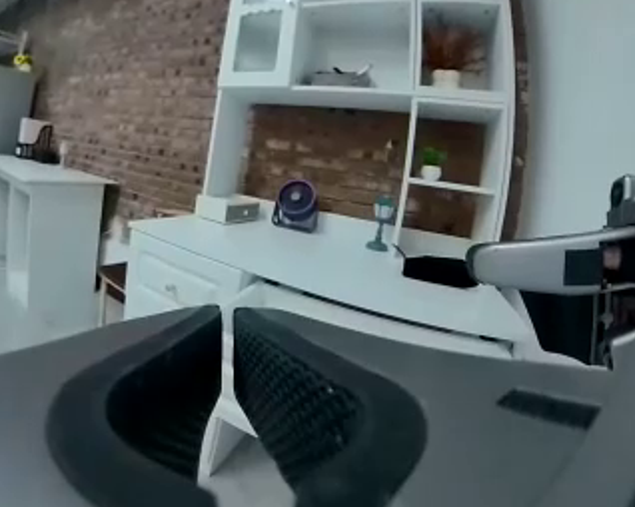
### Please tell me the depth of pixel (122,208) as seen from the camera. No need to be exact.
1.6 m

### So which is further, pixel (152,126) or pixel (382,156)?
pixel (152,126)

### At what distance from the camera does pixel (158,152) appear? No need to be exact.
1.4 m

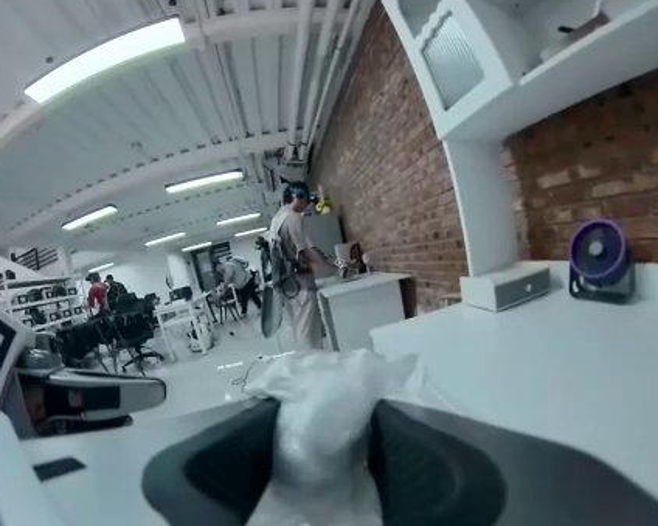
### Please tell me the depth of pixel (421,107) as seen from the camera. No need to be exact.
1.1 m

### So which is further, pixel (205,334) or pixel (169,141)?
pixel (205,334)

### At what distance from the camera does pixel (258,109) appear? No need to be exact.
2.5 m

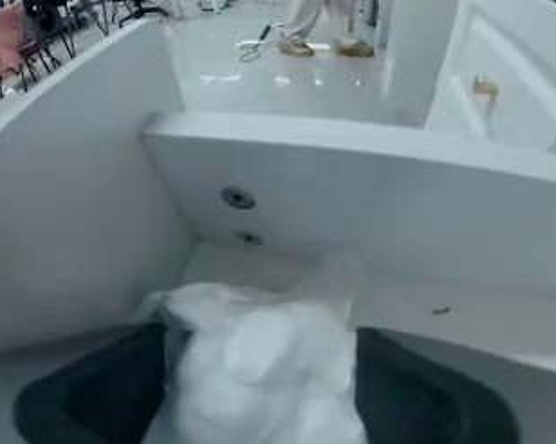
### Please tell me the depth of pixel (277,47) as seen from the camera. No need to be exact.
1.8 m

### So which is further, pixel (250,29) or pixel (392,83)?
pixel (250,29)

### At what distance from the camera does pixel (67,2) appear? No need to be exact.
1.2 m

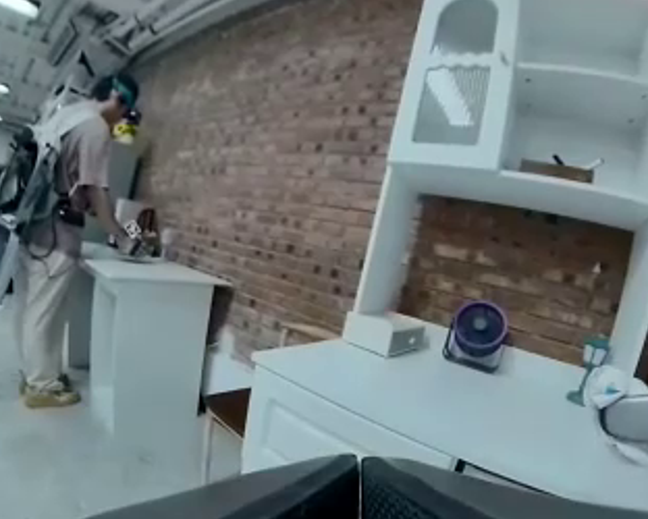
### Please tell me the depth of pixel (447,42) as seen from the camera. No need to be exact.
0.8 m

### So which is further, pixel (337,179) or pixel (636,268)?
pixel (337,179)

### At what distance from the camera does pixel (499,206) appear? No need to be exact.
1.0 m

